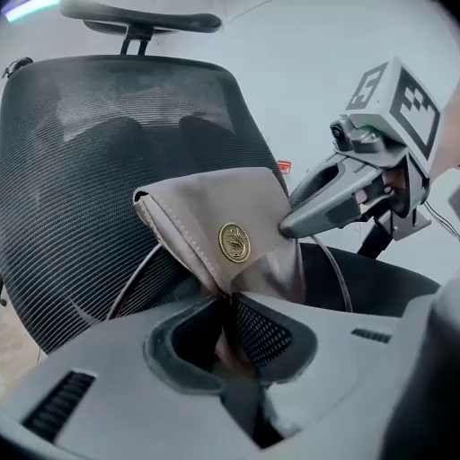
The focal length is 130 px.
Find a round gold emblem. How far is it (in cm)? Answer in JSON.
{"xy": [234, 243], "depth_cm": 11.2}
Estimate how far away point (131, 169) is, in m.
0.12
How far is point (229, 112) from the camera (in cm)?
23.5
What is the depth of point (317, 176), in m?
0.13
